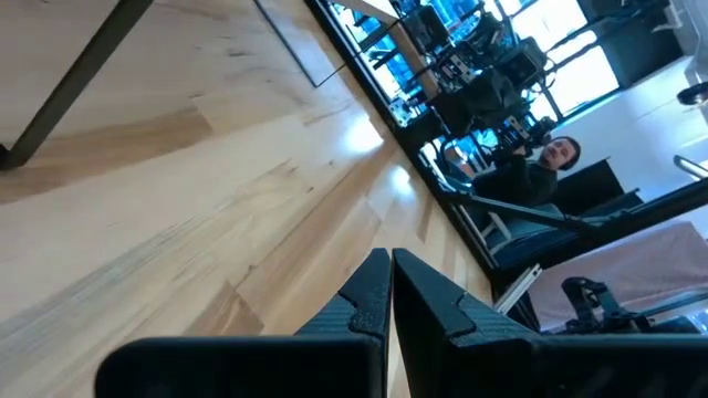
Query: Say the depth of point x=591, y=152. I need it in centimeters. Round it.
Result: 360 cm
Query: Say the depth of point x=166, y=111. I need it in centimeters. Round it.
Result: 27 cm
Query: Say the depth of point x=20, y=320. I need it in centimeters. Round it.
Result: 15 cm
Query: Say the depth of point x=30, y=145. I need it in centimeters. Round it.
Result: 16 cm
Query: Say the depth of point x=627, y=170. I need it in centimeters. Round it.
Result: 356 cm
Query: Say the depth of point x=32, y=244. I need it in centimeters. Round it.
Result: 16 cm
